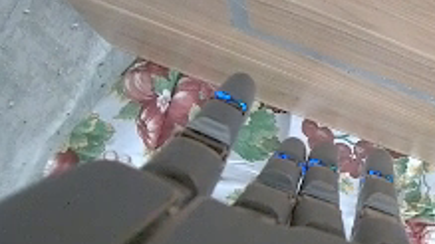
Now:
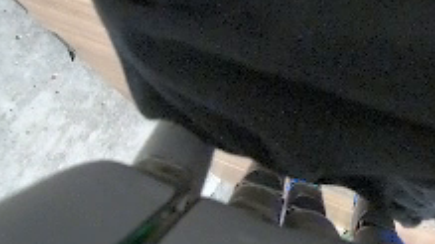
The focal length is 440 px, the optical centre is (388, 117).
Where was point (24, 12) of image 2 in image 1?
out of view
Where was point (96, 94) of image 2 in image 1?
out of view
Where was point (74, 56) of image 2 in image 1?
out of view
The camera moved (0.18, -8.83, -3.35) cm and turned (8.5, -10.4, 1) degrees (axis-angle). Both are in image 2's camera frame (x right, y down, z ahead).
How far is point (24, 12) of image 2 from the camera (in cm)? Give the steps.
In image 1: out of view, so can't triangulate
Depth by eye ≈ 33.2 cm
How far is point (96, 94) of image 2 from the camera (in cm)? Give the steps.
In image 1: out of view, so can't triangulate
Depth by eye ≈ 42.5 cm
